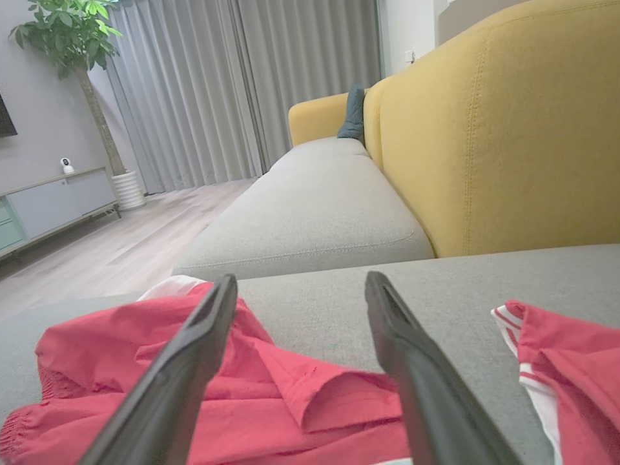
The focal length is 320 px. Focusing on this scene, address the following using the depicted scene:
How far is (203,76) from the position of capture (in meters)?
3.536

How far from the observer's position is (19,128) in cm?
239.7

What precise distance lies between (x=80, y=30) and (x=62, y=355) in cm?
351.4

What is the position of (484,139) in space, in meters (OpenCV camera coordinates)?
(0.252, -0.133, 0.478)

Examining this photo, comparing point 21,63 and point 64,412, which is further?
point 21,63

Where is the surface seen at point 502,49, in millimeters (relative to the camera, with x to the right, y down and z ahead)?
(258, -246, 448)

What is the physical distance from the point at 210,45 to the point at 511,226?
377.5 centimetres

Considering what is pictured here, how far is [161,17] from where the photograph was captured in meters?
3.372

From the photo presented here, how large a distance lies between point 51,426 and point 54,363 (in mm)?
79

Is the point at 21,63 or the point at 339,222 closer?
the point at 339,222

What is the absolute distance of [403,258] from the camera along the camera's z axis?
23.81 inches

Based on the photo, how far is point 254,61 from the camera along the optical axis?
136.66 inches

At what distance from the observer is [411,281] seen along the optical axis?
369 mm

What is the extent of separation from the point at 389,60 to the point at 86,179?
9.222 feet

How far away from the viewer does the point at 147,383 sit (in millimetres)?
66

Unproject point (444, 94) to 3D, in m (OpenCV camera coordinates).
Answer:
(0.215, -0.220, 0.534)

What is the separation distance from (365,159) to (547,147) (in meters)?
1.009

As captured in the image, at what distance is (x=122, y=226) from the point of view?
2623 mm

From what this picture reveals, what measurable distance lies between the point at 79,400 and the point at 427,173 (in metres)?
0.648

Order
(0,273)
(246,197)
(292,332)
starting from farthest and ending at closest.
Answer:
(0,273) → (246,197) → (292,332)

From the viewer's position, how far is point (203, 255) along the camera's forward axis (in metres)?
0.671

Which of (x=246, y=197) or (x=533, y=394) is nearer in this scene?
(x=533, y=394)

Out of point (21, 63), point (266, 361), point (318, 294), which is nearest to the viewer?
point (266, 361)
